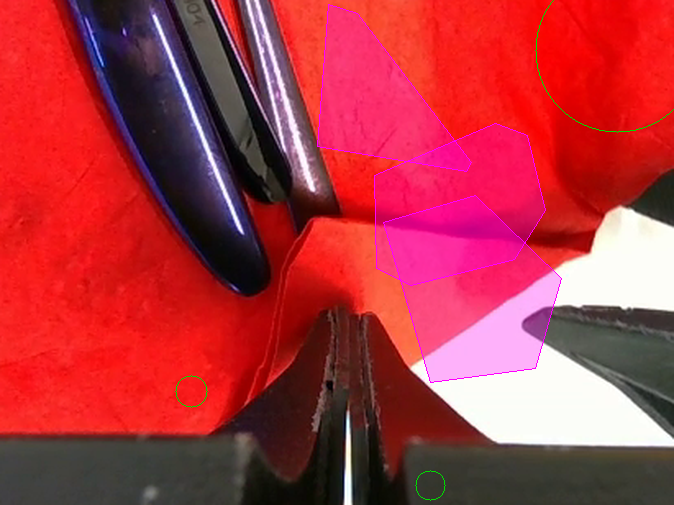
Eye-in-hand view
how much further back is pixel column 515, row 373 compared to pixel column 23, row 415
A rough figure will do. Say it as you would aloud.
six centimetres
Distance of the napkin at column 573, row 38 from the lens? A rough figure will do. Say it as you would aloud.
fourteen centimetres
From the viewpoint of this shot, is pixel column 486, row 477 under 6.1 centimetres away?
yes
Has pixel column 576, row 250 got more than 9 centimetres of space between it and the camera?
yes
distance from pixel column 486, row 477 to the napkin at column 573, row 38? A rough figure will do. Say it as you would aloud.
thirteen centimetres
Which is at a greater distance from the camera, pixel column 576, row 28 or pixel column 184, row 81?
pixel column 576, row 28
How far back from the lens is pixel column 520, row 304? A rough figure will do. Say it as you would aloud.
nineteen centimetres
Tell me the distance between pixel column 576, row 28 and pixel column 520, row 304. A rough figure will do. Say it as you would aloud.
eight centimetres
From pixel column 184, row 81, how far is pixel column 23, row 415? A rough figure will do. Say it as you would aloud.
seven centimetres
